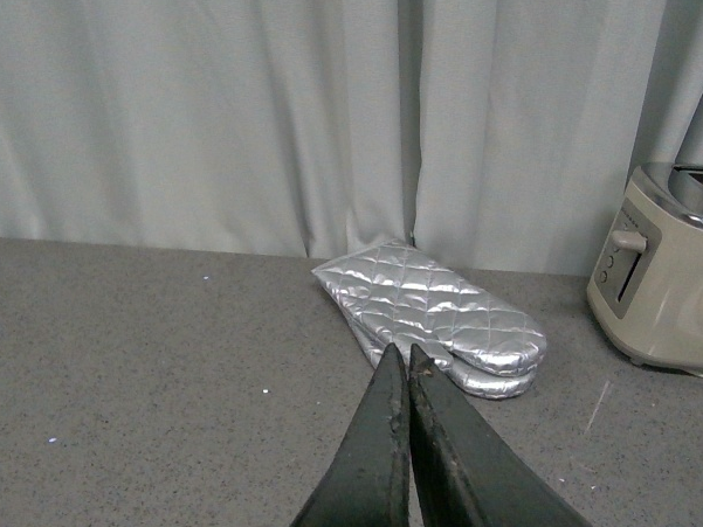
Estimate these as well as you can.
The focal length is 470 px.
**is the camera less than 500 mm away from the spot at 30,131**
nope

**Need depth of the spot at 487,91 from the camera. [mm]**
About 535 mm from the camera.

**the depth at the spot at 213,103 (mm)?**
Looks like 579 mm.

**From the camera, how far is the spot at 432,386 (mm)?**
About 82 mm.

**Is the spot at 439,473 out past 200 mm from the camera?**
nope

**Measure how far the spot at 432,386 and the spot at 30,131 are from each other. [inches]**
It's about 28.2 in.

